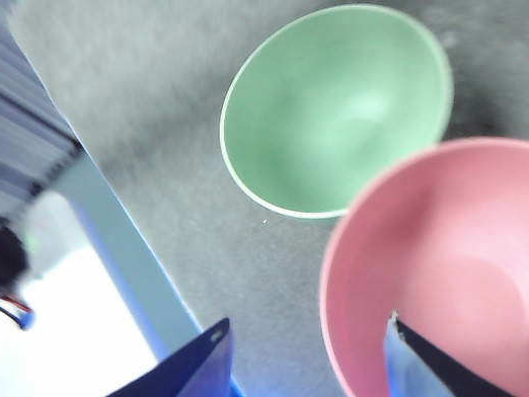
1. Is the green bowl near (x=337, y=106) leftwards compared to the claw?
No
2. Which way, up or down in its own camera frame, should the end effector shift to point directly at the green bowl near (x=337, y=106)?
Up
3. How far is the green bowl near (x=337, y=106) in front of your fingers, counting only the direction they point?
249 mm
